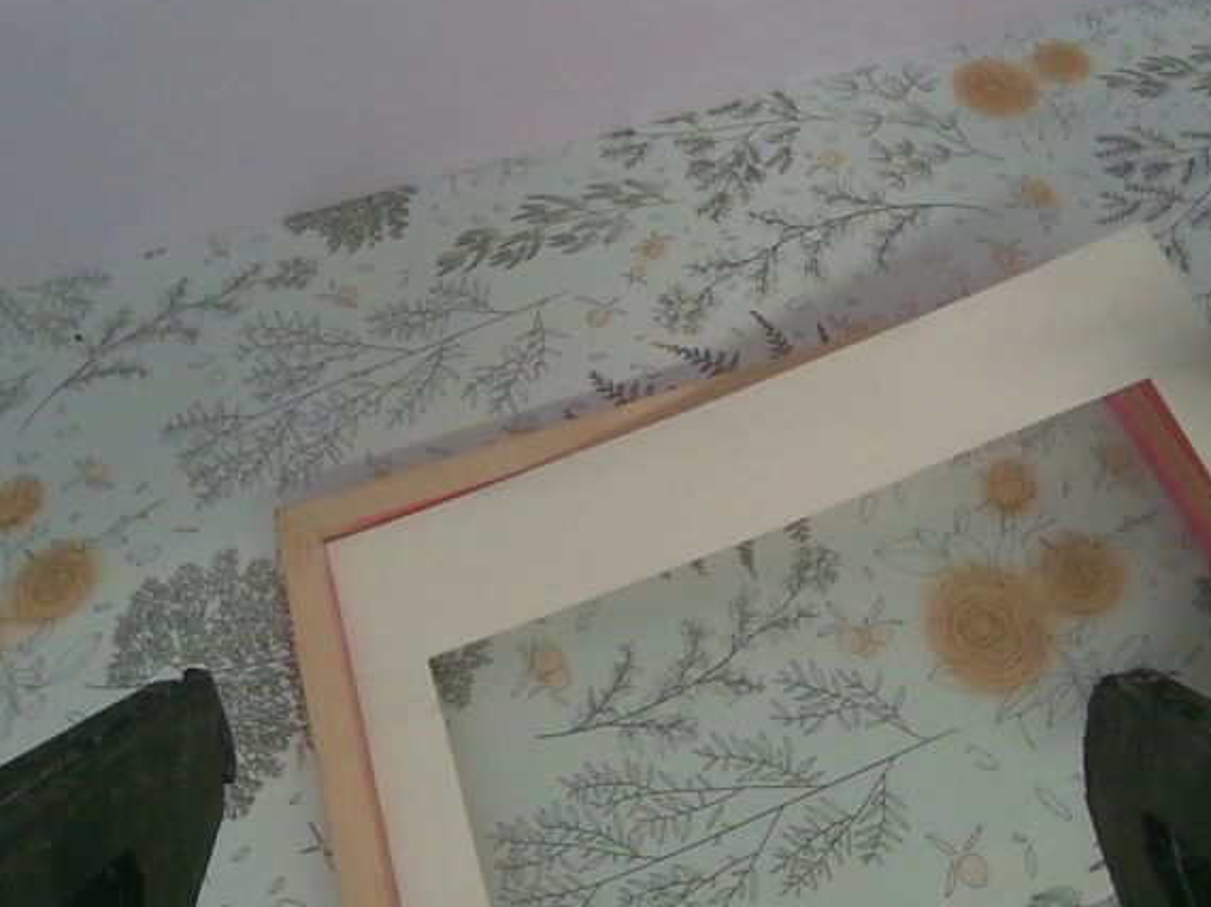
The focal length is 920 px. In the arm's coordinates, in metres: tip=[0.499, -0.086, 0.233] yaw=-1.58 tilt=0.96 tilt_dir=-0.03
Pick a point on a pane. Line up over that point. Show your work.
Pane: at (777, 731)
Spot straight below the gripper: (639, 861)
Gap right in the picture ≈ 0.047 m
Gap up in the picture ≈ 0.038 m
Picture right, in the arm's axes = (cos(yaw), sin(yaw)) = (cos(-1.58), sin(-1.58)) = (-0.009, -1.000)
Picture up, in the arm's axes = (-sin(yaw), cos(yaw)) = (1.000, -0.009)
Move = gap right * picture right + gap up * picture up = 0.047 * (-0.009, -1.000) + 0.038 * (1.000, -0.009) = (0.038, -0.047) m
New position = tip + move = (0.499, -0.086) + (0.038, -0.047) = (0.537, -0.133) m
Length of the move = sqrt(0.038^2 + (-0.047)^2) = 0.060 m
Lined up already (within 0.02 m)? 0.060 >= 0.02, so no
